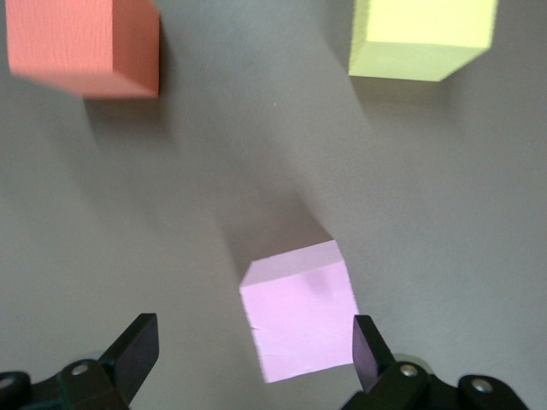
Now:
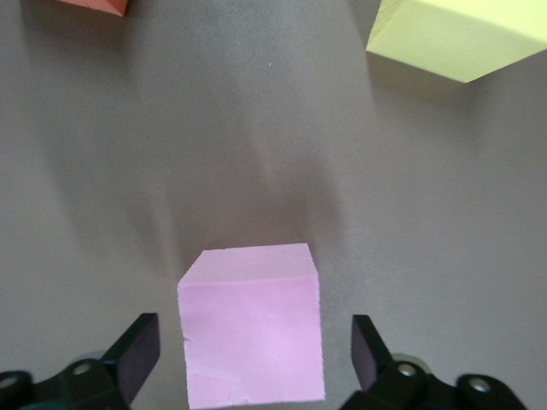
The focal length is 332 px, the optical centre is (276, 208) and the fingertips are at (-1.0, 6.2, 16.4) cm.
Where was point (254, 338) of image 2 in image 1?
[306, 316]
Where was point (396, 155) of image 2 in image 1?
[393, 152]
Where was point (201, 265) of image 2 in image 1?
[253, 271]
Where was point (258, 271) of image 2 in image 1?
[298, 266]
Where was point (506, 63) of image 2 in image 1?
[461, 64]
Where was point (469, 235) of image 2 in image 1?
[473, 206]
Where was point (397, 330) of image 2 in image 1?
[428, 299]
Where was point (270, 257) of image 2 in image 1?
[306, 255]
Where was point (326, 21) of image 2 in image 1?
[312, 61]
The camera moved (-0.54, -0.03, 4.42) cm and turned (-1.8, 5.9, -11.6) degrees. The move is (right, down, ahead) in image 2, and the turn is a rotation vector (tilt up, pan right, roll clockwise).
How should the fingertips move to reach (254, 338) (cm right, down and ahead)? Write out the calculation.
Match in image 1: (306, 316)
Lens distortion: small
With the camera's turn undone = (306, 316) rotated by (1.8, -5.9, 11.6) degrees = (251, 305)
Shift in y = 305 - 338 = -33 px
Pixels from centre = 305 - 208 = 97 px
Depth = (focal length * move down - pixels from centre * move ahead) / shift = (332 * (-0.03) - 97 * 4.42) / (-33) = (-9.96 - 428.74) / (-33) = -438.7 / (-33) = 13.3 cm
Right of the camera = (x - centre x) * depth / focal length = (254 - 276) * 13.3 / 332 = -0.9 cm
Down from the camera = (y - centre y) * depth / focal length = (338 - 208) * 13.3 / 332 = 5.2 cm
Offset = (right, down, depth) - fingertips = (-0.9, 5.2, 13.3) - (-1.0, 6.2, 16.4) = (0.1, -1.0, -3.1) cm
Between the fingers? maybe
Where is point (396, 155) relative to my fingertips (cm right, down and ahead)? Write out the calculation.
Match in image 1: (393, 152)
Lens distortion: small
With the camera's turn undone = (393, 152) rotated by (1.8, -5.9, 11.6) degrees = (366, 164)
Shift in x = 366 - 396 = -30 px
Pixels from centre = 366 - 276 = 90 px
Depth = (focal length * move right - pixels from centre * move ahead) / shift = (332 * (-0.54) - 90 * 4.42) / (-30) = (-179.28 - 397.8) / (-30) = -577.08 / (-30) = 19.2 cm
Right of the camera = (x - centre x) * depth / focal length = (396 - 276) * 19.2 / 332 = 6.9 cm
Down from the camera = (y - centre y) * depth / focal length = (155 - 208) * 19.2 / 332 = -3.1 cm
Offset = (right, down, depth) - fingertips = (6.9, -3.1, 19.2) - (-1.0, 6.2, 16.4) = (7.9, -9.3, 2.8) cm
Between the fingers? no
